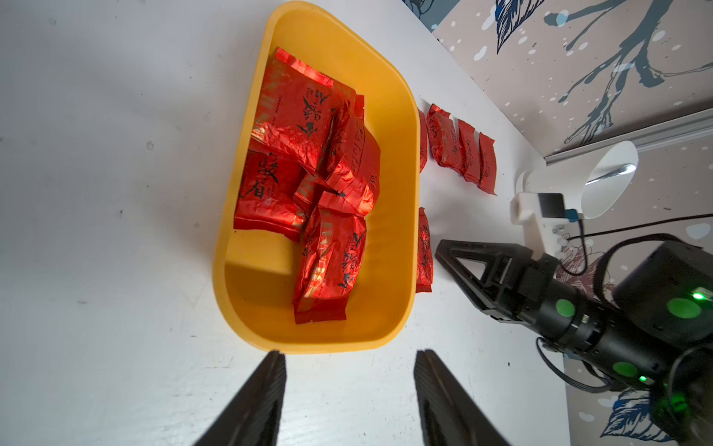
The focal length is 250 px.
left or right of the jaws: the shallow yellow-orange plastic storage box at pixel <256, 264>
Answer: Looks like left.
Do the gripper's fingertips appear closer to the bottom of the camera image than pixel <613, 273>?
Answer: Yes.
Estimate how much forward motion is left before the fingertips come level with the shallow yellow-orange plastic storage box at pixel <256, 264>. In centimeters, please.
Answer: 10.7 cm from the fingertips.
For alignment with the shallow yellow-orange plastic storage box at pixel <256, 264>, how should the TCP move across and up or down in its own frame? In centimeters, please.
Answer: You'd move 7.9 cm left and 3.7 cm down.
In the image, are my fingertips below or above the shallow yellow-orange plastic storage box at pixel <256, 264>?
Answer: The fingertips appear below the shallow yellow-orange plastic storage box at pixel <256, 264> in the image.
